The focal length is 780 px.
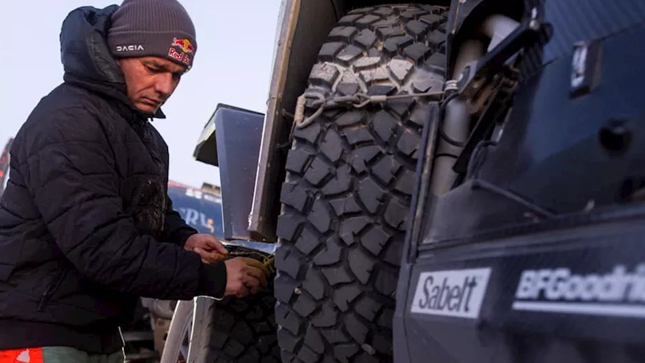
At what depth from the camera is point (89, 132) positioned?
7.66 feet

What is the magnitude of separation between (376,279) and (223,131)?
1.32m

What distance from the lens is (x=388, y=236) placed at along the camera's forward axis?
79.1 inches

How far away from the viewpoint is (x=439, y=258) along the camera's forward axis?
1.35 m

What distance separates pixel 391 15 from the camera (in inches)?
95.8

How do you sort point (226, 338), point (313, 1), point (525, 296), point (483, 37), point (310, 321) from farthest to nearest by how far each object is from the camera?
point (226, 338) > point (313, 1) > point (310, 321) > point (483, 37) > point (525, 296)

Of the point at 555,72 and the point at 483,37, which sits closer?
the point at 555,72

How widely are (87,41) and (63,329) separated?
2.94 ft

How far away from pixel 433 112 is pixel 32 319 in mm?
1433

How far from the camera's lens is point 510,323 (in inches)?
40.7

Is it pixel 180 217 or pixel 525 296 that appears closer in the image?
pixel 525 296

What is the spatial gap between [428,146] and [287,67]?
3.08ft

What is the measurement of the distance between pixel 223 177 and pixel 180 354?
90cm

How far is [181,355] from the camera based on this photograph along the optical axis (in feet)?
11.1

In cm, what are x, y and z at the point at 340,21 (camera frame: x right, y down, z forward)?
(6, -51, 249)

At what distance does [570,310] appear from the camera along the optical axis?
92 cm

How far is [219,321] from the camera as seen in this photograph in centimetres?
304

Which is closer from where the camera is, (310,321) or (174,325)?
(310,321)

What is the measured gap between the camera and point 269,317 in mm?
3113

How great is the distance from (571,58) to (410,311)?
533mm

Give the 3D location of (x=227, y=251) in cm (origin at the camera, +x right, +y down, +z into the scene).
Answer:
(-35, 26, 289)

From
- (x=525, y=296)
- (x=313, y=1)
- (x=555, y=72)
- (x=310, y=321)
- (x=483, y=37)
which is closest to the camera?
(x=525, y=296)

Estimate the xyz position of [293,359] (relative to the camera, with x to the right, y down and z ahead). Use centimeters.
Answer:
(-8, 50, 219)
